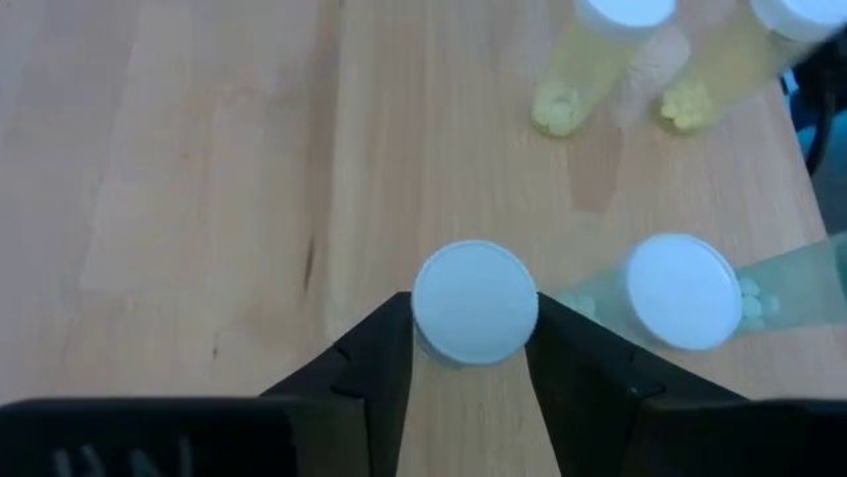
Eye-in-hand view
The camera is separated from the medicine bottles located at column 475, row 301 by 9.2 cm.
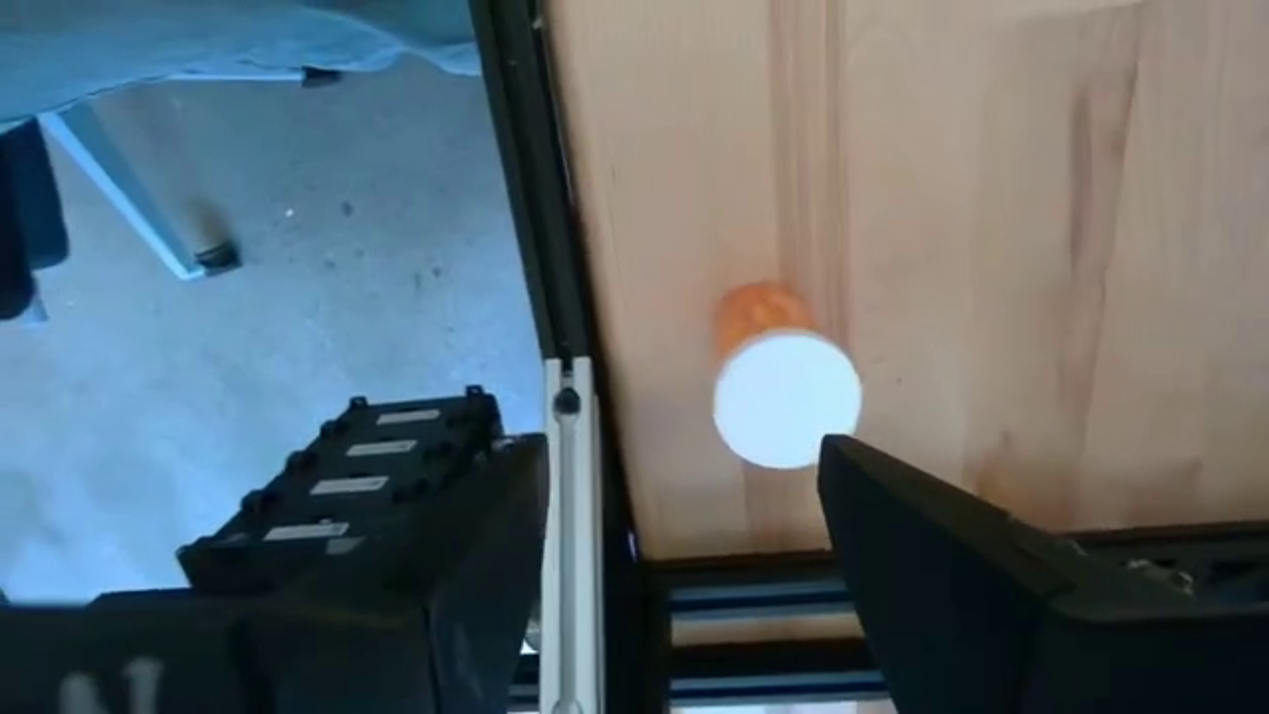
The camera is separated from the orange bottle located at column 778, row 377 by 19.5 cm.
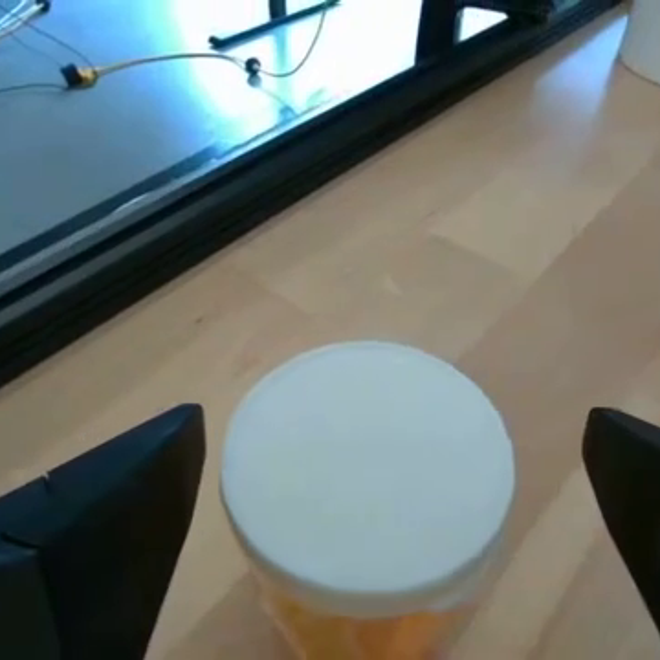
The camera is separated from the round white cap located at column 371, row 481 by 8.9 cm.
